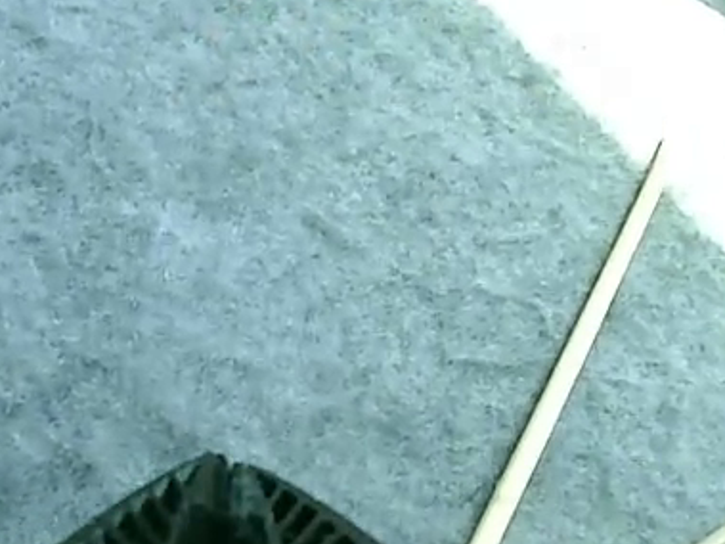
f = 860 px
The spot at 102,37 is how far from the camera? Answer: approximately 25.2 centimetres
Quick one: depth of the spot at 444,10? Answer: approximately 30.4 centimetres
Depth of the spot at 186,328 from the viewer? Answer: approximately 20.4 centimetres
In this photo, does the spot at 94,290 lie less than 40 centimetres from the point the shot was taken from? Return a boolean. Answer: true
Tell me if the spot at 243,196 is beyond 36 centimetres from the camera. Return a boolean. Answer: false
